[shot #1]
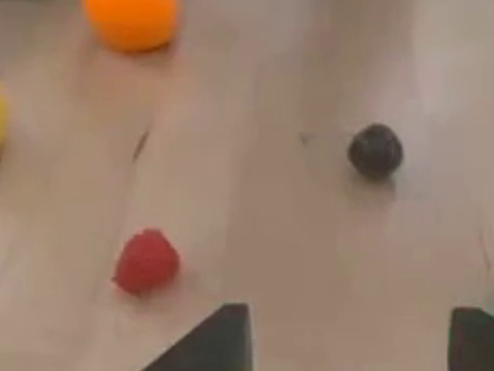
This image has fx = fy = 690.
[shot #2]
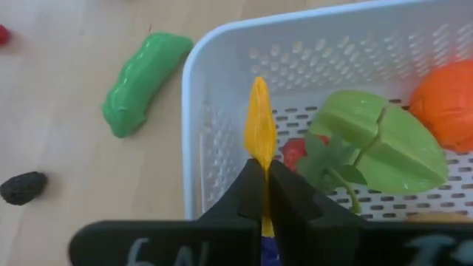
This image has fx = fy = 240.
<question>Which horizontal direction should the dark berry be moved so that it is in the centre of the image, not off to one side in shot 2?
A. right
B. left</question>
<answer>A</answer>
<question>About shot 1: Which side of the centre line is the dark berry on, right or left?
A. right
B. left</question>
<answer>A</answer>
